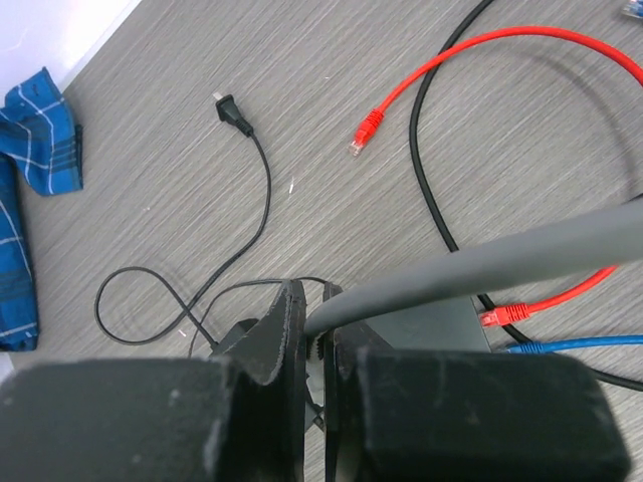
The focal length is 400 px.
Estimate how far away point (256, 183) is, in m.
0.392
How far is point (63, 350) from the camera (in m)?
0.463
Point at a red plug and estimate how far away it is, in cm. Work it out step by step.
Location: (367, 130)
Edges: (350, 151), (380, 111)
Span in pixels = sqrt((380 - 350)^2 + (151 - 111)^2) = 50 px
Actual span ≈ 4.4 cm
Depth = focal length * actual span / span in pixels = 400 * 4.4 / 50 = 35.2 cm
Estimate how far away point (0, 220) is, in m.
0.467
